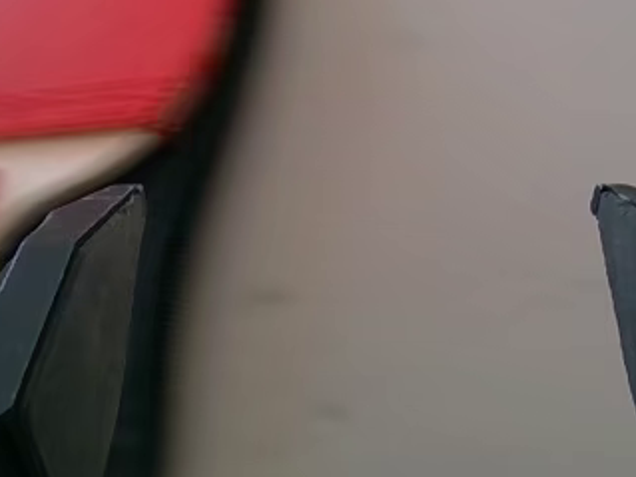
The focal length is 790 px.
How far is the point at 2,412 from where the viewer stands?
71mm

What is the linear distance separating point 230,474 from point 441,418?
0.051 m

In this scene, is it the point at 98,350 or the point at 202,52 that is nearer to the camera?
the point at 98,350

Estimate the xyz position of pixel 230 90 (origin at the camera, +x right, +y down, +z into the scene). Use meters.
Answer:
(-0.025, -0.043, 0.224)

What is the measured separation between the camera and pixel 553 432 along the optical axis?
180 mm

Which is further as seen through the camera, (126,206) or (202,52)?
(202,52)

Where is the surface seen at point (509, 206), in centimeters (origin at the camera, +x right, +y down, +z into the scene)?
(4.9, -0.8, 20.4)

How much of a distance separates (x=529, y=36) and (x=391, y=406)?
11.2cm

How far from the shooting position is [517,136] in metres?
0.211

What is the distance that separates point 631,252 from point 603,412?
0.079 metres

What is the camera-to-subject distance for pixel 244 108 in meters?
0.228

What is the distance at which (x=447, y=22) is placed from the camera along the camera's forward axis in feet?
0.756

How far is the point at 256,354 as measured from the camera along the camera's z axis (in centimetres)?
19.7

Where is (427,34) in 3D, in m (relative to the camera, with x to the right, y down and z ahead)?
(0.033, -0.061, 0.230)

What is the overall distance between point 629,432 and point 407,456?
0.160 feet

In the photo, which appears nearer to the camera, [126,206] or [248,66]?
[126,206]

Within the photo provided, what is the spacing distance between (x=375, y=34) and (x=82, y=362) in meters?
0.168

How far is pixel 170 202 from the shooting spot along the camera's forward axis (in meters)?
0.206

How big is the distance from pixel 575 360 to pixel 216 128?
0.111 m

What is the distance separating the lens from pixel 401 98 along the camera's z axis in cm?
22.3

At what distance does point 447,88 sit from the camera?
0.221m
